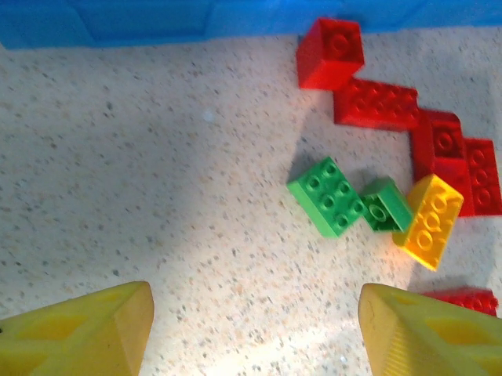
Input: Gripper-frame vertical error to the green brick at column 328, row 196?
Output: down by 0.024 meters
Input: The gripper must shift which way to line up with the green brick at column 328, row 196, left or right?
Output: right
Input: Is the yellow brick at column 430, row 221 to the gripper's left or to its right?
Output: right
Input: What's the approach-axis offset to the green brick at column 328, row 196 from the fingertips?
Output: about 0.110 meters
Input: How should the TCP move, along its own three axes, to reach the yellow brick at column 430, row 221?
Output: right by 0.130 meters, down by 0.052 meters and forward by 0.124 meters
